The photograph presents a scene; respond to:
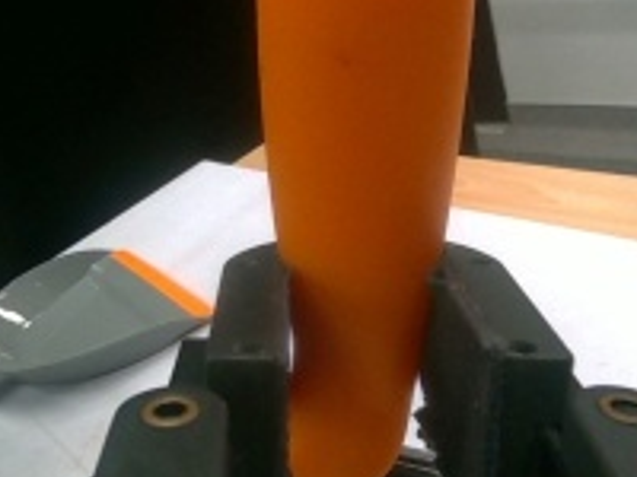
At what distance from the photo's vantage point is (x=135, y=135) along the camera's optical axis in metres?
1.142

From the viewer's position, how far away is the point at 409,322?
9.5cm

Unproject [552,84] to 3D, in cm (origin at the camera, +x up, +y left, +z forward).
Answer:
(39.4, -59.7, 180.4)

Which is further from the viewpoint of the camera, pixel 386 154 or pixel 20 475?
pixel 20 475

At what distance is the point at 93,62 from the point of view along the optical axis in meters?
1.068

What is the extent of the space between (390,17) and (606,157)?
1.744m

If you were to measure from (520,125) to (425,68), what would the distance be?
1.961 metres

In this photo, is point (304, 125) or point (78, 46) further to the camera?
point (78, 46)

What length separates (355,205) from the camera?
0.284ft

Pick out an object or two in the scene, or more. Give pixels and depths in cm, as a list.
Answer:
- handle (361,182): 8.5 cm

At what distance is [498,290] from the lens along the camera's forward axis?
8.9 centimetres

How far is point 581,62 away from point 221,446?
1.833 m

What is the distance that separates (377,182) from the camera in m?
0.085

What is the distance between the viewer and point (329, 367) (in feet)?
0.315

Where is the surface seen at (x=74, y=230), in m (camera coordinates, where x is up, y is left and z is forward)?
(0.012, 0.390, 1.095)

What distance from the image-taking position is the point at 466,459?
0.083 m

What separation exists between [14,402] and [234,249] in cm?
19.6

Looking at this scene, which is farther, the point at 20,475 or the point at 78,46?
the point at 78,46
